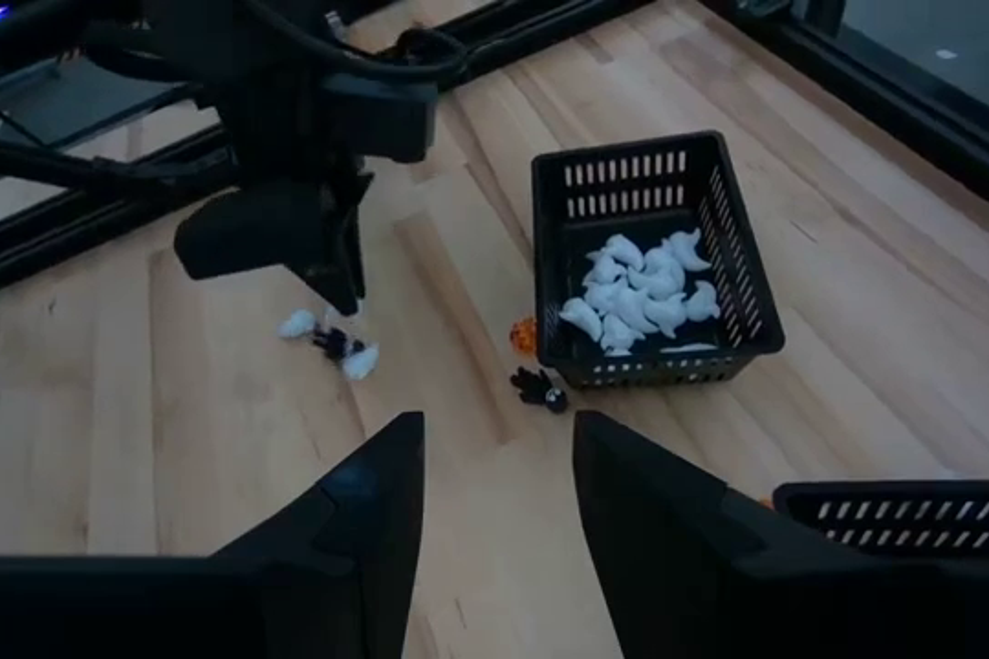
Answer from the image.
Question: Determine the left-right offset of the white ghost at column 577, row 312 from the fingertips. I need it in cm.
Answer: right: 7.0 centimetres

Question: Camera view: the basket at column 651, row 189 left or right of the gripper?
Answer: right

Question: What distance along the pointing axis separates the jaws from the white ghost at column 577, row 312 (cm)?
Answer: 23.8 centimetres

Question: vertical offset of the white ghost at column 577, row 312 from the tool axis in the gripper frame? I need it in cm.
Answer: down: 5.8 centimetres

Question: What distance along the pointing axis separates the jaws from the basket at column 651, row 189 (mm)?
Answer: 294 millimetres

